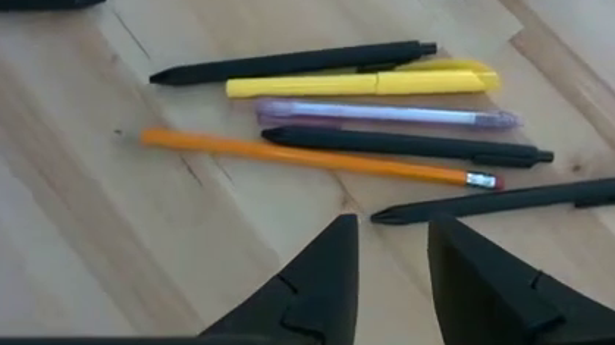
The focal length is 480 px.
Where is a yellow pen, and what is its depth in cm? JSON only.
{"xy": [441, 77], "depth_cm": 24.4}
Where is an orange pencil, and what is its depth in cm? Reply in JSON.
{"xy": [157, 137], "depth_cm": 23.3}
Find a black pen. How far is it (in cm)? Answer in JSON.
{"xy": [603, 191], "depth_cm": 23.9}
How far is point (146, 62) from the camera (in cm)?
24.5
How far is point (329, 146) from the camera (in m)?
0.24
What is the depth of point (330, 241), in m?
0.09
